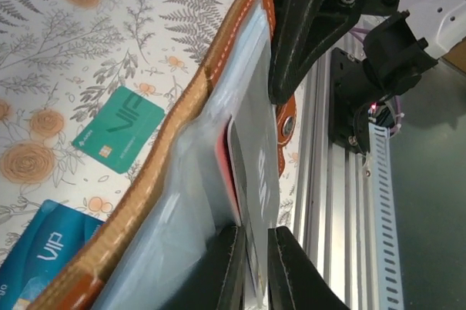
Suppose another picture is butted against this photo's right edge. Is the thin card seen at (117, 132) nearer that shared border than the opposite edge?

No.

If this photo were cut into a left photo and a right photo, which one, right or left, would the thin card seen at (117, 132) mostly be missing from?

Right.

